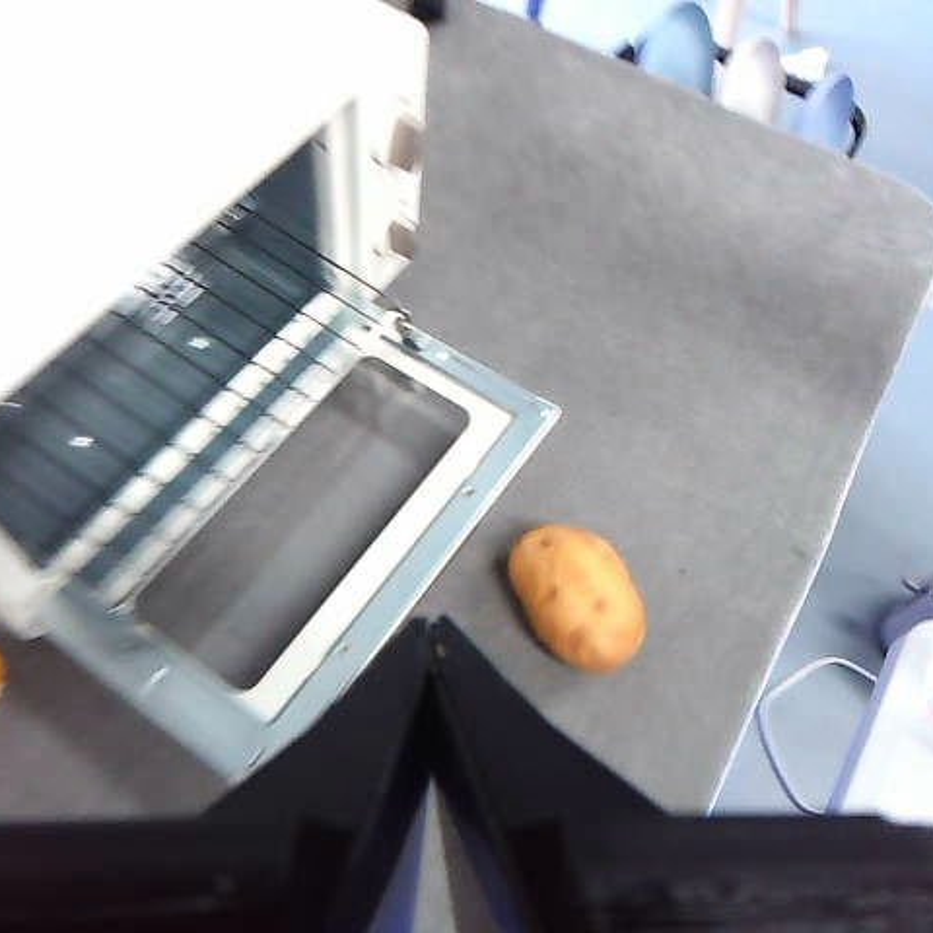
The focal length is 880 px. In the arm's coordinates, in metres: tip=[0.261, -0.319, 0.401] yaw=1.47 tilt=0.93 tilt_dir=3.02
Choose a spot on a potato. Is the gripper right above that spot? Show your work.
Potato: pixel (572, 582)
Going straight down, the gripper lands: below the picture
Gap right in the picture: about 0.088 m
Gap up in the picture: about 0.176 m
Picture right, in the arm's axes = (cos(yaw), sin(yaw)) = (cos(1.47), sin(1.47)) = (0.101, 0.995)
Picture up, in the arm's axes = (-sin(yaw), cos(yaw)) = (-0.995, 0.101)
Move = gap right * picture right + gap up * picture up = 0.088 * (0.101, 0.995) + 0.176 * (-0.995, 0.101) = (-0.166, 0.105) m
Goal = tip + move = (0.261, -0.319) + (-0.166, 0.105) = (0.095, -0.214) m
Length of the move = sqrt((-0.166)^2 + 0.105^2) = 0.196 m
Lined up (within 0.02 m)? 0.196 >= 0.02, so no
